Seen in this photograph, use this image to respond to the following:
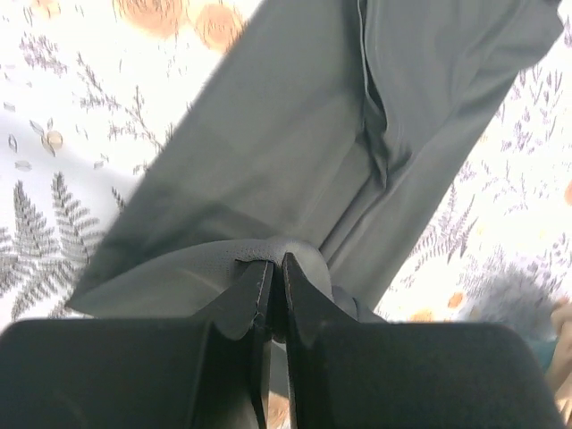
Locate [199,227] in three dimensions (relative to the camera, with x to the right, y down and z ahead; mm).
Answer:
(-54, 7, 237)

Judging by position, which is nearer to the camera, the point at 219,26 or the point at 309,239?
the point at 219,26

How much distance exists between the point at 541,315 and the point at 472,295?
16.9 cm

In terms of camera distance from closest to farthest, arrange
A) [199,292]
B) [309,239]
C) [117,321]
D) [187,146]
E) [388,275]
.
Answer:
[117,321] → [199,292] → [187,146] → [309,239] → [388,275]

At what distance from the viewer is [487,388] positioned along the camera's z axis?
3.0 centimetres

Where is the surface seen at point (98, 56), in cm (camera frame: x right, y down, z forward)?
(-9.7, -8.7, 18.7)

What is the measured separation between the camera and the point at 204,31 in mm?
205

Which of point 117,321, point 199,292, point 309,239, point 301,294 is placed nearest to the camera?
point 117,321

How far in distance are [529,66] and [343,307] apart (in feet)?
0.917

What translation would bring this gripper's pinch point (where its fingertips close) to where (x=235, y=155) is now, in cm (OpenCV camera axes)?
(-2.8, -5.9, 8.5)

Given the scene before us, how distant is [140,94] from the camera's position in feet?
0.658

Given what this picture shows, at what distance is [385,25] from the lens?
0.833 ft

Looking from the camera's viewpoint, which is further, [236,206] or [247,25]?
[236,206]

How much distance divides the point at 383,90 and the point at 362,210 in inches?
3.75

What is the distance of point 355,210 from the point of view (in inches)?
11.37

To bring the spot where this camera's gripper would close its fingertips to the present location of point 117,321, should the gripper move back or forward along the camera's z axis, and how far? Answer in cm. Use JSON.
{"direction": "back", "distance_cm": 11.5}

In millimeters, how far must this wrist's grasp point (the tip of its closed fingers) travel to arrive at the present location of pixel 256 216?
107

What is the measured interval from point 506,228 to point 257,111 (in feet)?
1.041

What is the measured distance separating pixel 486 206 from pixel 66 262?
1.233 feet

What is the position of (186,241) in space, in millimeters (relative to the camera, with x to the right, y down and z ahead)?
(-62, 16, 236)

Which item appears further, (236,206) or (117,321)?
(236,206)

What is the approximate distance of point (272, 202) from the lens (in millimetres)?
255

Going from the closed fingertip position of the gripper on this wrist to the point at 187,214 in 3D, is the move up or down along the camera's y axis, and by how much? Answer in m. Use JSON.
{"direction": "up", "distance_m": 0.020}

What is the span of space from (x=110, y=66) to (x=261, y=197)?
0.397 feet

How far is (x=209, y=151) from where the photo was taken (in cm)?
22.6

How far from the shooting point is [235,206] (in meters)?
0.244

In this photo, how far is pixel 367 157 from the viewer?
0.279 metres
